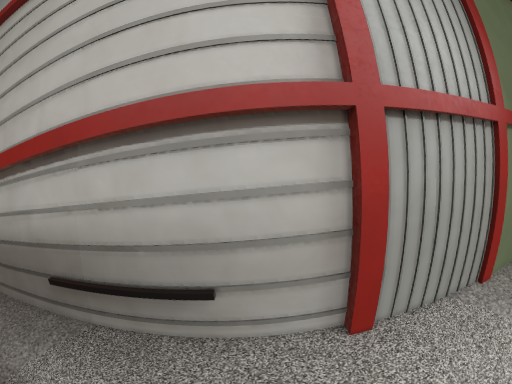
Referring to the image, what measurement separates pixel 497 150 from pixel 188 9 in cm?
199.5

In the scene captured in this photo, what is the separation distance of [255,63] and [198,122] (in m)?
0.362

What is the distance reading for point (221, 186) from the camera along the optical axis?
975 mm

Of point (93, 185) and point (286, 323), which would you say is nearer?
point (93, 185)

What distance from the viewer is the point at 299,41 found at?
0.875m

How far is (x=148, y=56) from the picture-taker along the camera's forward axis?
0.865 m

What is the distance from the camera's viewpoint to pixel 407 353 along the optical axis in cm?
75.1

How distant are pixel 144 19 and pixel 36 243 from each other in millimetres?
1541

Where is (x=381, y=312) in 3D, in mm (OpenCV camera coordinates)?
(720, 692, 1050)

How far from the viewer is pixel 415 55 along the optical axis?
835 millimetres

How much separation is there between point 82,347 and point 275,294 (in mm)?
1237

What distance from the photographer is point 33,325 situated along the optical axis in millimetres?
897

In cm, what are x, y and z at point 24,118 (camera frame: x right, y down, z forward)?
(-152.8, -48.5, 89.5)

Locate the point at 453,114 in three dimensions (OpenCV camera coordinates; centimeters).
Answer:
(106.5, -41.8, 85.8)

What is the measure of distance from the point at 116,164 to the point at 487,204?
7.287ft

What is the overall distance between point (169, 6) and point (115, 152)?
0.794 m

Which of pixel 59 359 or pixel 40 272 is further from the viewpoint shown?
pixel 40 272

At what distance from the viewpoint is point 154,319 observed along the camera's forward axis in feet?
3.532

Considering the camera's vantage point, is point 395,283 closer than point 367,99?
No

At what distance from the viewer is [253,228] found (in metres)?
1.004

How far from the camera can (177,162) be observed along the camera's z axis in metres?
0.957
